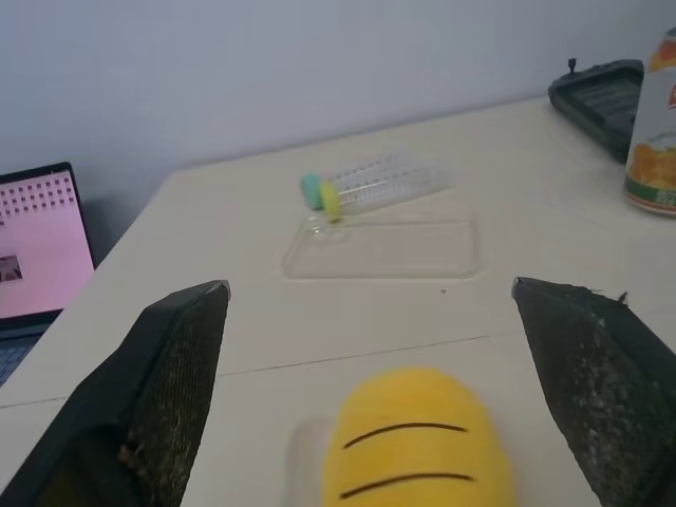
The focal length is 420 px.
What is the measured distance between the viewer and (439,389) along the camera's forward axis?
0.570 ft

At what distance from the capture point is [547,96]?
558 mm

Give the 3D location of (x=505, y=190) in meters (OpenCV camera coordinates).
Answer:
(0.154, -0.060, 0.384)

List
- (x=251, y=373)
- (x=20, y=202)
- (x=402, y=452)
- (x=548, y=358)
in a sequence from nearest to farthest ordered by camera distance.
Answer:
(x=548, y=358), (x=402, y=452), (x=251, y=373), (x=20, y=202)

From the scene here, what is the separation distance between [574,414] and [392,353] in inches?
7.03

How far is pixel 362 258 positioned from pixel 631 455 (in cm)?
28.4

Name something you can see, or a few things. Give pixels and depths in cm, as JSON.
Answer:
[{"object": "toy", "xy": [417, 437], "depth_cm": 15.6}]

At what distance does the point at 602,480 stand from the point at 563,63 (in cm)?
64.9

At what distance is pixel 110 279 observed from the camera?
41.4cm

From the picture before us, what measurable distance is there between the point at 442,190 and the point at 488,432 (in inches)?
11.16

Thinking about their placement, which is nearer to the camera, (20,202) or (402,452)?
(402,452)

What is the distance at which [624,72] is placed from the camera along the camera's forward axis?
47.7 centimetres

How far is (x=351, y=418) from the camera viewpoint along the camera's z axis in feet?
0.551

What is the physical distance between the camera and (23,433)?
0.269 m

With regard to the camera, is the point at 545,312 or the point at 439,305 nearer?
the point at 545,312

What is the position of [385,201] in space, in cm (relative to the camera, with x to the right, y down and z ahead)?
(4.5, -5.2, 40.3)

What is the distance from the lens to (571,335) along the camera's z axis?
0.077 meters

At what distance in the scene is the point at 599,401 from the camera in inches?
2.73
